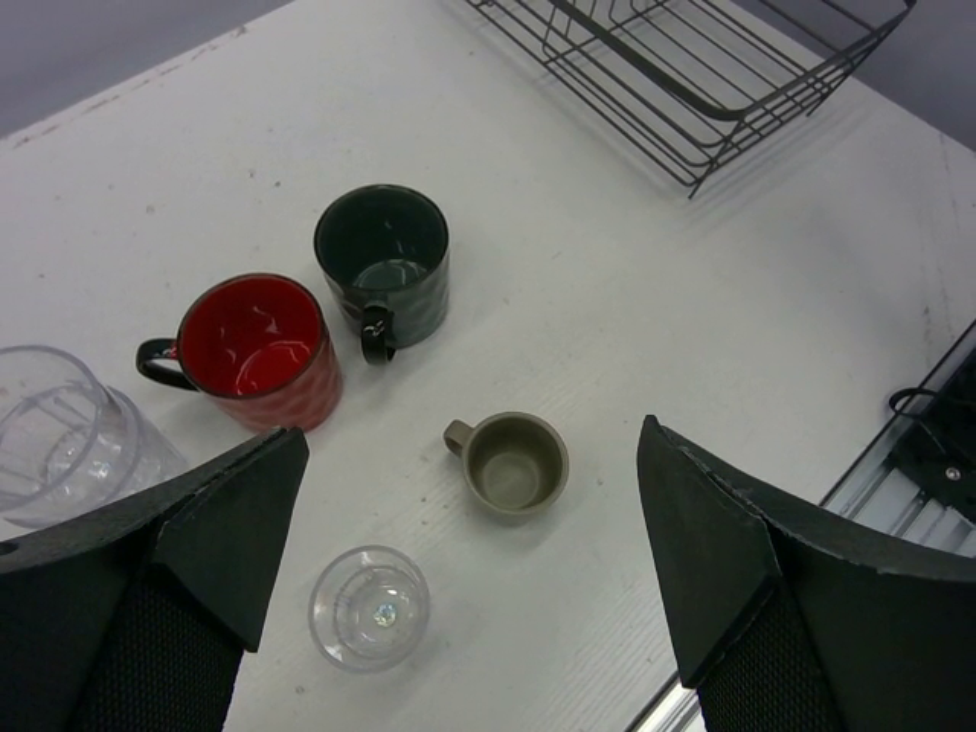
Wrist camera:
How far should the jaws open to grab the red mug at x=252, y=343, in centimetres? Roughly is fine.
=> Best guess: 11 cm.
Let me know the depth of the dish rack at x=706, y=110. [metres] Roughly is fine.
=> 0.43 m.
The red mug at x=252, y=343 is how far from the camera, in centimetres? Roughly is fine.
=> Looks like 42 cm.
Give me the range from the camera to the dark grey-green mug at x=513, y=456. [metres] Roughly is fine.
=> Close to 0.42 m.
